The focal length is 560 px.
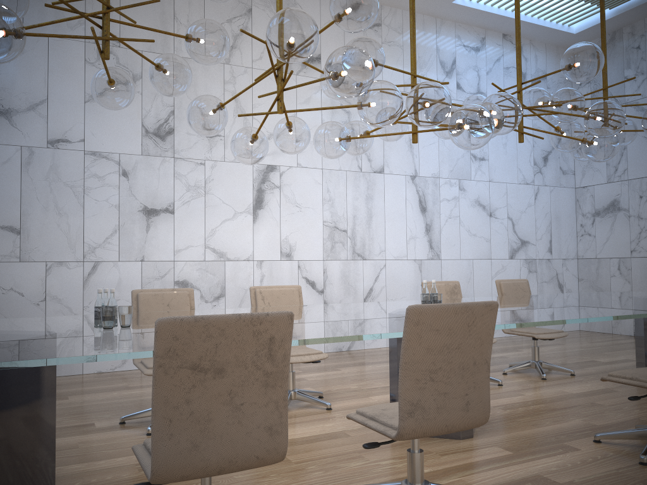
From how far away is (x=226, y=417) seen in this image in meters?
1.97

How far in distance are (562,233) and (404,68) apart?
4.06 metres

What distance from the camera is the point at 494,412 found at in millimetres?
4381

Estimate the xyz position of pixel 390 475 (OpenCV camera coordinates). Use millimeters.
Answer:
(370, 1285, 3084)

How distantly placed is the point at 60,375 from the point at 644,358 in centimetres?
594

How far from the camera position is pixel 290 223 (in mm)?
7413

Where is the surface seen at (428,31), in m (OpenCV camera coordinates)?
(1.60, -3.24, 8.59)

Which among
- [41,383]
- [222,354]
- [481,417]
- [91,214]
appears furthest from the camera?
[91,214]

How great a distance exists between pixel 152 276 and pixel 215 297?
2.62 ft

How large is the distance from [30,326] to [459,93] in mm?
7367

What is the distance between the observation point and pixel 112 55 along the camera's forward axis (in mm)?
6504

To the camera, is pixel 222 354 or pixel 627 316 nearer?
pixel 222 354

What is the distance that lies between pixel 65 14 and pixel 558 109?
5326 mm

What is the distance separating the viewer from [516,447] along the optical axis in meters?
3.54

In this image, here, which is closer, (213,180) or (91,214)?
(91,214)

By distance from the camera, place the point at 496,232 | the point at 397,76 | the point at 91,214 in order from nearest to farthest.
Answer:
1. the point at 91,214
2. the point at 397,76
3. the point at 496,232

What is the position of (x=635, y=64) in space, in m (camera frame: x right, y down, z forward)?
(4.97, -2.84, 8.91)

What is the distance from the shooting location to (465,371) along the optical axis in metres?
2.46

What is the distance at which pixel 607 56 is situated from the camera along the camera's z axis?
9.37m

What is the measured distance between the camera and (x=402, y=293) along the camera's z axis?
26.8 feet

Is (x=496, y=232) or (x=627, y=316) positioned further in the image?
(x=496, y=232)

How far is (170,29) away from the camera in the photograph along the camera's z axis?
6821 mm

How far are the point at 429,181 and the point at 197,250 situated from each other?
3.68 m
